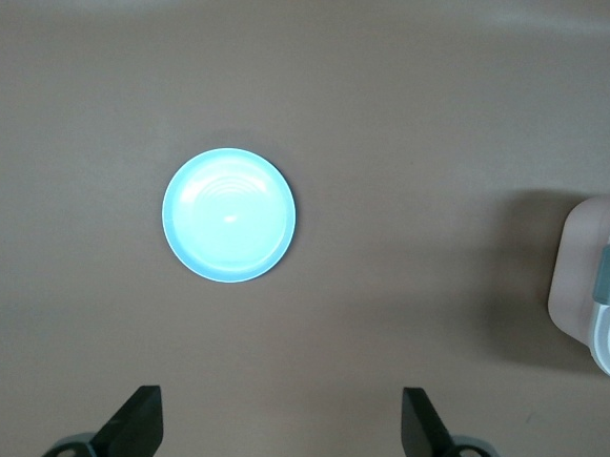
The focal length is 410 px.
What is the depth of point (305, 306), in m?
0.594
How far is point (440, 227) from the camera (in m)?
0.578
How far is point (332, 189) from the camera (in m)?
0.575
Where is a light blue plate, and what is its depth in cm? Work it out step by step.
Position in the image: (227, 212)
Endpoints: (228, 148), (228, 282)
Size in pixels = 282 - 148 = 134 px
True size ~ 18.5 cm
Depth = focal length * true size / size in pixels = 410 * 18.5 / 134 = 56.6 cm
